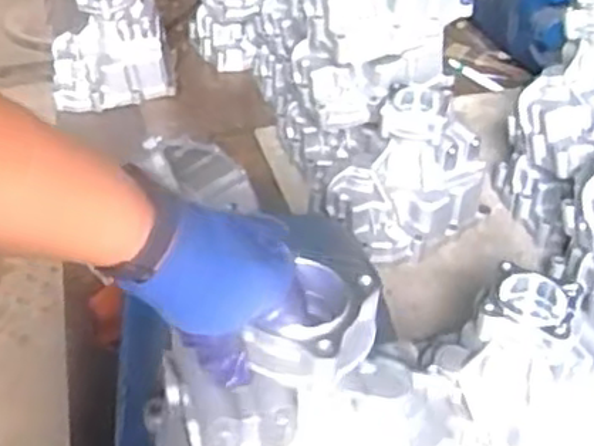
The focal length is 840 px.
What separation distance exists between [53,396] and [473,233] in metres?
0.834

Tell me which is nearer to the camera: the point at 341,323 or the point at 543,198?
the point at 341,323

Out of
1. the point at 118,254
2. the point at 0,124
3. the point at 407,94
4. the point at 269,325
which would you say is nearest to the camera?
the point at 0,124

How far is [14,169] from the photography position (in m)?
0.359

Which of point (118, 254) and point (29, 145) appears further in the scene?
point (118, 254)

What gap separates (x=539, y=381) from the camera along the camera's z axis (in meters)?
0.965

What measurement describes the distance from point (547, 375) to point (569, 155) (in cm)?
35.0

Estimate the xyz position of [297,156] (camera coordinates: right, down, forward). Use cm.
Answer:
(-0.2, -10.9, 137.8)

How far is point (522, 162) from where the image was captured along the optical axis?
1.280 meters

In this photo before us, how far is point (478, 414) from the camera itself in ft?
3.135

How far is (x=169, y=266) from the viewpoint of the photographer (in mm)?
493

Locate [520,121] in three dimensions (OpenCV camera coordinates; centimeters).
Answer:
(31.6, -14.7, 124.4)

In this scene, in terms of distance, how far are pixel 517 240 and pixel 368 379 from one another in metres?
0.706

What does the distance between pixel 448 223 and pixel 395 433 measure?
2.164 ft

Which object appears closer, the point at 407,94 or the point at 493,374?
the point at 493,374

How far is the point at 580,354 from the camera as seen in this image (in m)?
0.930

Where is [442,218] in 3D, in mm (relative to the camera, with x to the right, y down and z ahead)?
(206, -8, 1241)

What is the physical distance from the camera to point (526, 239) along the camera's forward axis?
1272 millimetres

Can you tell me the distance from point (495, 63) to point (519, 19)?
0.103 meters

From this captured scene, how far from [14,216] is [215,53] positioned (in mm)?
1333

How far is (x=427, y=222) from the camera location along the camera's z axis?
1223 mm

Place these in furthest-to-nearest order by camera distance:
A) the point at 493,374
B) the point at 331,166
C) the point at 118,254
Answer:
1. the point at 331,166
2. the point at 493,374
3. the point at 118,254

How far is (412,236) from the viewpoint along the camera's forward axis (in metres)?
1.223
